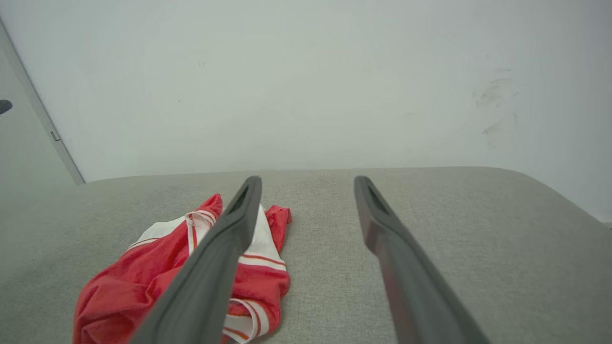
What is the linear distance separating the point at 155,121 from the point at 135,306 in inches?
27.75

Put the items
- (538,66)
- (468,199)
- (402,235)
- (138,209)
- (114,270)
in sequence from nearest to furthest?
(402,235) < (114,270) < (468,199) < (138,209) < (538,66)

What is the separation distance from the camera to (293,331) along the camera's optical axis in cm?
20.4

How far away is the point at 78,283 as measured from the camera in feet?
0.90

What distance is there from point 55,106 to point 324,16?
37.74 inches

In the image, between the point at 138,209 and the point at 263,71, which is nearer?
the point at 138,209

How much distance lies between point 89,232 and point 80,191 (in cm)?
27.6

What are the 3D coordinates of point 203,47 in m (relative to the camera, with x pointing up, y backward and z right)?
(0.329, -0.617, -0.270)

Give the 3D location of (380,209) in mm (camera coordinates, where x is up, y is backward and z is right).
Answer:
(-15, -86, 28)

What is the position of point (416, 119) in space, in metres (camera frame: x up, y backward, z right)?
(0.133, -0.607, 0.295)

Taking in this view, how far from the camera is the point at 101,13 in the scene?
2.025 ft

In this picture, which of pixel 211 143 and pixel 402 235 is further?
pixel 211 143

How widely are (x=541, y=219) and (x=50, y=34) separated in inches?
49.85

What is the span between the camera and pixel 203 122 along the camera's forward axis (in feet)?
2.33

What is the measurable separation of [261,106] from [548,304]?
653mm

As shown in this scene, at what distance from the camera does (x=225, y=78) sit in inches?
25.29

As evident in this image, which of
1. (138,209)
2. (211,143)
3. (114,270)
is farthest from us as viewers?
(211,143)

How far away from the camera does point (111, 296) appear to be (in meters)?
0.17

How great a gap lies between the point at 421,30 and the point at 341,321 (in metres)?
0.61

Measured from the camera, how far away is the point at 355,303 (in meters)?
0.22

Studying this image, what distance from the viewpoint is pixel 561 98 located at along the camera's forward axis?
1.738 feet

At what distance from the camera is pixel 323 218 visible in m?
0.34

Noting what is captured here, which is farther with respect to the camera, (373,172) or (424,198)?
(373,172)
